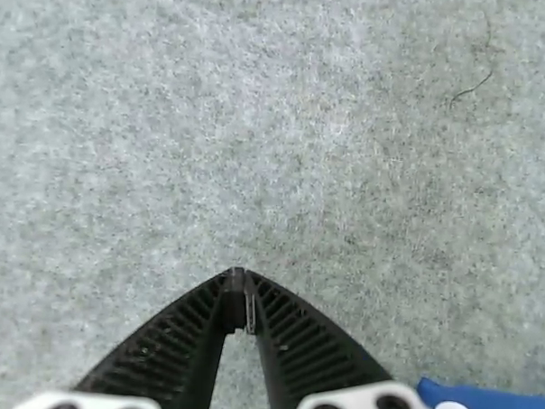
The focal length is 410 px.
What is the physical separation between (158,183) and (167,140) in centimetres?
1.6

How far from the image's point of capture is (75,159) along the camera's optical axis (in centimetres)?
14.3

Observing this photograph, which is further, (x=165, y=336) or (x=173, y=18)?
(x=173, y=18)

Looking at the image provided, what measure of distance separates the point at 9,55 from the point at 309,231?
4.95 inches

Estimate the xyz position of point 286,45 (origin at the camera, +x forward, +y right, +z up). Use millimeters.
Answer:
(160, 5, 62)

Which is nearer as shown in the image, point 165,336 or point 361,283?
point 165,336

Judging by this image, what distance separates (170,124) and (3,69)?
62 mm

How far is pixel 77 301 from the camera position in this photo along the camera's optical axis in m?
0.136

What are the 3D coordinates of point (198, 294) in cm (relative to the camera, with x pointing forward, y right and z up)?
(11.0, -2.0, -2.4)

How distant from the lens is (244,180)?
5.90 inches

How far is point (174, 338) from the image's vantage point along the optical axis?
0.093 m

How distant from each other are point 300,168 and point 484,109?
3.12 inches

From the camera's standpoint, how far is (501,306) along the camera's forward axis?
15.5 cm

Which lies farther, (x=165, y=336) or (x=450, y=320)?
(x=450, y=320)

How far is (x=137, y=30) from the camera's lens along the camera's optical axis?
15.3cm

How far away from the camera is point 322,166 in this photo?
0.506 ft

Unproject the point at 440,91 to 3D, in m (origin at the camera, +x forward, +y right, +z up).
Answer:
(0.166, 0.067, 0.045)

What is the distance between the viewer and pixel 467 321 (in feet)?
0.501

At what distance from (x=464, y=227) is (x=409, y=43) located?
0.075 meters

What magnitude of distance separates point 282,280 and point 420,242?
2.11 inches

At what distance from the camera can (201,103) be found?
0.152m
